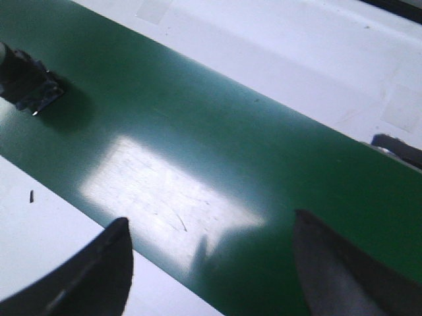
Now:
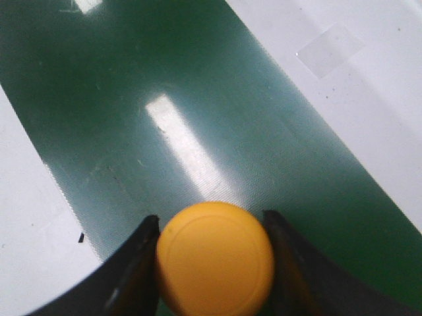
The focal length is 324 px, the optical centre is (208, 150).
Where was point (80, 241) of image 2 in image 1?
[31, 201]
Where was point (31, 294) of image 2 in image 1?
[9, 254]
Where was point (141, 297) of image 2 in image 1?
on the gripper
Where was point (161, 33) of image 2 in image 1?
[23, 25]
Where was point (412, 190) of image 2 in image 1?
[245, 69]
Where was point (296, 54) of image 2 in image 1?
[139, 15]
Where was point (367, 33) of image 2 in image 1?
out of view
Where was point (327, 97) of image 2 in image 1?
[170, 33]
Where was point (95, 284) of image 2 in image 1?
on the gripper
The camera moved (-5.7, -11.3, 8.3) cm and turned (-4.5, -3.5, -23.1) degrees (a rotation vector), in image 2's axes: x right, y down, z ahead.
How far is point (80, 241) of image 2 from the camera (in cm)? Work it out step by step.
Same point in image 1: (31, 201)
Lens distortion: small
Corrected for the turn = (31, 201) rotated by (4.5, 3.5, 23.1) degrees = (55, 108)
Parallax in y = 108 - 241 = -133 px
Pixels from centre = 108 - 150 = -42 px
Depth = (focal length * move down - pixels from centre * move ahead) / parallax = (324 * (-11.3) - (-42) * 8.3) / (-133) = (-3661.2 - (-348.6)) / (-133) = -3312.6 / (-133) = 24.9 cm
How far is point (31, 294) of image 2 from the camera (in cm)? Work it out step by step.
Same point in image 1: (9, 254)
Lens distortion: small
Corrected for the turn = (9, 254) rotated by (4.5, 3.5, 23.1) degrees = (19, 146)
Parallax in y = 146 - 294 = -148 px
Pixels from centre = 146 - 150 = -4 px
Depth = (focal length * move down - pixels from centre * move ahead) / parallax = (324 * (-11.3) - (-4) * 8.3) / (-148) = (-3661.2 - (-33.2)) / (-148) = -3628 / (-148) = 24.5 cm
